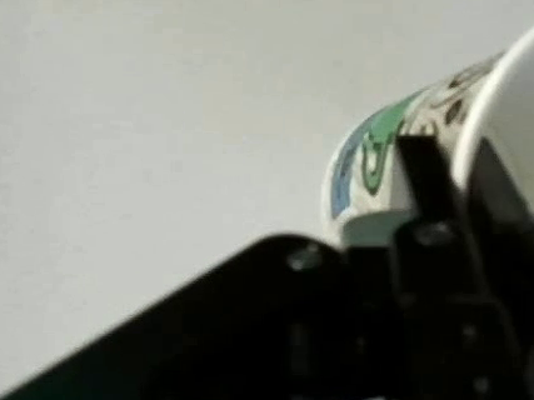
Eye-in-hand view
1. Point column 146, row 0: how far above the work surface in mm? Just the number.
0
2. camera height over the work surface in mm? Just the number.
288
